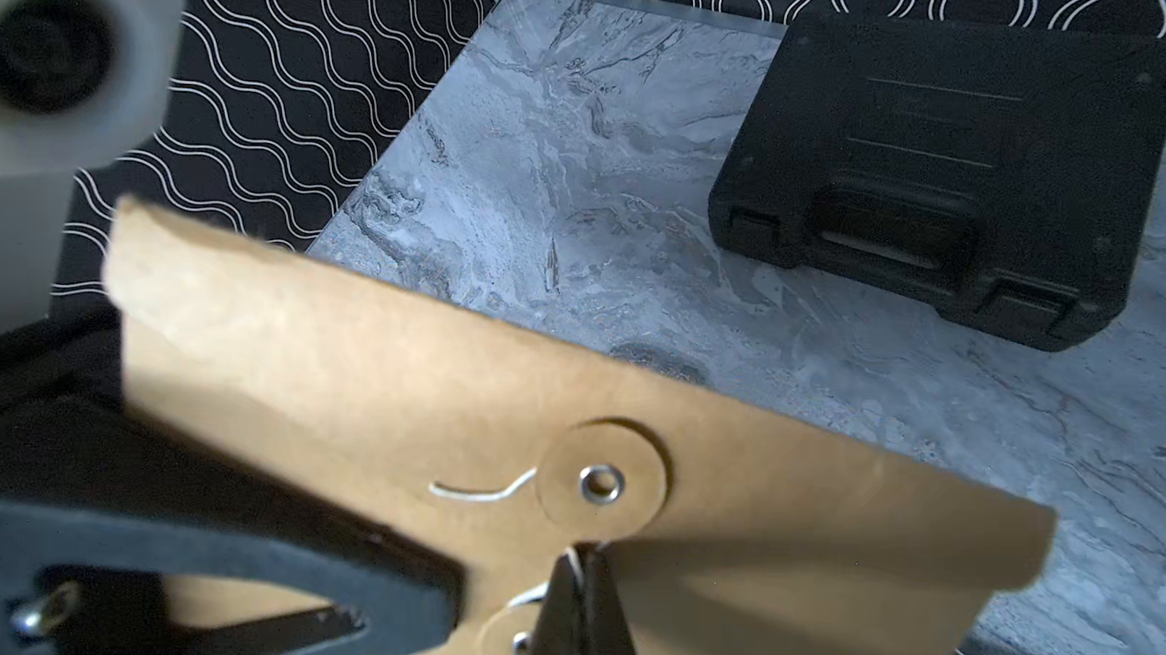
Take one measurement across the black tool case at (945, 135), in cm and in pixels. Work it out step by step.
True span ≈ 18.7 cm
Edges: (906, 296), (973, 25)
Apparent span = sqrt((973 - 906)^2 + (296 - 25)^2) = 279 px
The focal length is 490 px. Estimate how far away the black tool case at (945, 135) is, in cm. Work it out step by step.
Distance = focal length * true span / apparent span = 490 * 18.7 / 279 = 32.8 cm
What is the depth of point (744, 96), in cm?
45.8
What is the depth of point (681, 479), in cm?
8.7
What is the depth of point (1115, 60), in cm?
30.1
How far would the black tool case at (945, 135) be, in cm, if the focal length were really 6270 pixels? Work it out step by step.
Distance = focal length * true span / apparent span = 6270 * 18.7 / 279 = 420.2 cm
